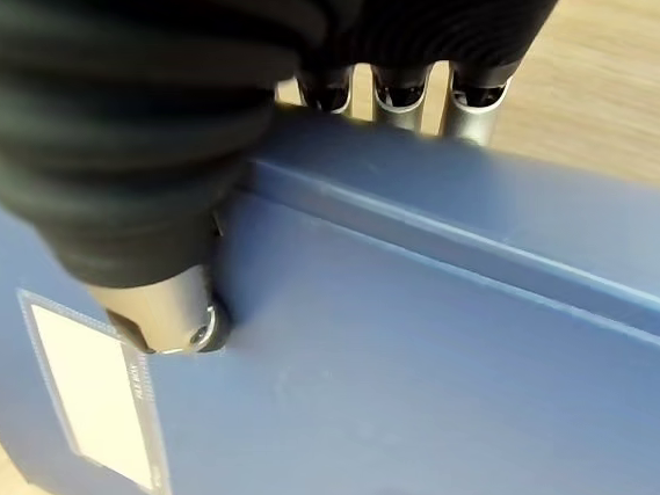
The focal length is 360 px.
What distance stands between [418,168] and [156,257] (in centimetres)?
6.7

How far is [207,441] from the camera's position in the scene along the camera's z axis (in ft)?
0.487

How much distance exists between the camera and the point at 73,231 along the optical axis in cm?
7.2

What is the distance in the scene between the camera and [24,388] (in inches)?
5.94

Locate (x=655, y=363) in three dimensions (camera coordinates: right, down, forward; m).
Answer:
(0.072, 0.026, 0.083)

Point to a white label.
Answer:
(99, 406)

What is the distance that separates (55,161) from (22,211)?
18 mm

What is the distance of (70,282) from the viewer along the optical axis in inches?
4.25

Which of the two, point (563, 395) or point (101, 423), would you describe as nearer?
point (563, 395)

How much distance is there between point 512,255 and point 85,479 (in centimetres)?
23.2

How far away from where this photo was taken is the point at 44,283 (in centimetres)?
11.3

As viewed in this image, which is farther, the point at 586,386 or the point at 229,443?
the point at 229,443

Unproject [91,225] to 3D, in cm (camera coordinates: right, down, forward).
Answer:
(-4.8, -0.4, 7.1)

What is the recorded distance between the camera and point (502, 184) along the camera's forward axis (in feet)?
0.284

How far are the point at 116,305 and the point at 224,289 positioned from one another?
0.032 m

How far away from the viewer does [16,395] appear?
157 millimetres

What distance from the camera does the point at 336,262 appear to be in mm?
97

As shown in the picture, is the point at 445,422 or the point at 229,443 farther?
the point at 229,443
